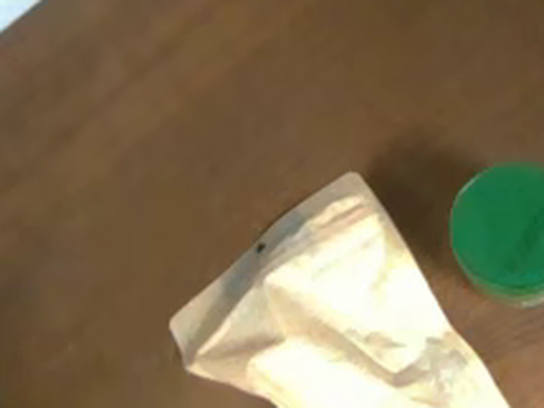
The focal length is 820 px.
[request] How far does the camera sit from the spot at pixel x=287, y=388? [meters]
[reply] Around 0.459 meters.
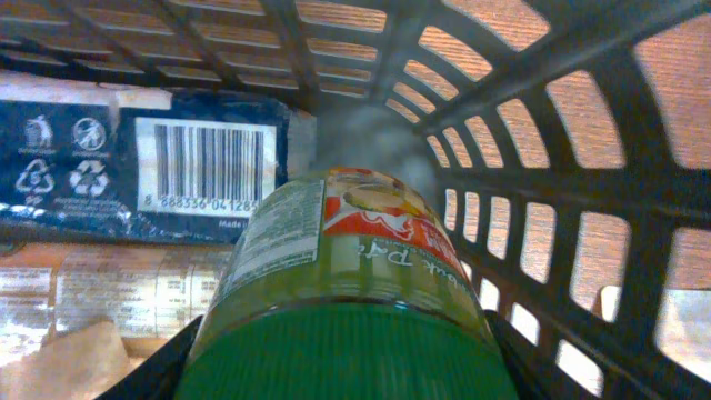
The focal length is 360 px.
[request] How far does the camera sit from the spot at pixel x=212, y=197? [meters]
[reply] Around 0.117 meters.
